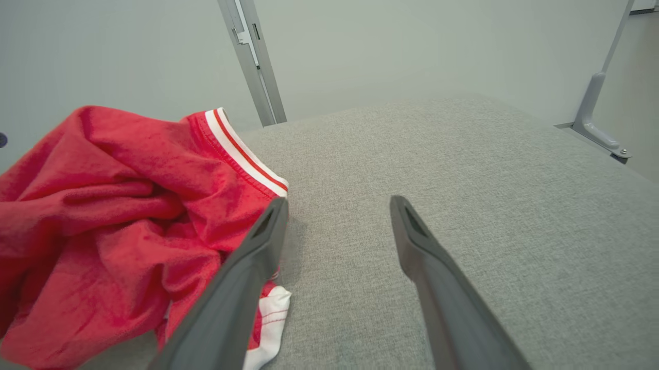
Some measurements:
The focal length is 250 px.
How far is pixel column 508, row 185 from me, looking through this camera? Answer: 23.3 cm
10 cm — is pixel column 518, row 196 closer than that to the camera? Return a boolean. Answer: False
Say how much deeper pixel column 442, row 92 sits than pixel column 121, row 277. Answer: 31.6 cm
From where this photo was taken, how far away is pixel column 277, row 352? Answer: 15.2 cm
So how far away from us is pixel column 558, row 19 in this picture? Answer: 63.7 cm
Estimate the real-world distance between pixel column 518, row 196 and pixel column 508, row 185. Answer: 1.6 cm
how far between pixel column 558, row 19 and pixel column 442, row 92 Answer: 53.2 cm
How far away does pixel column 372, row 226 sit from the point where this was shot? Answer: 21.5 cm
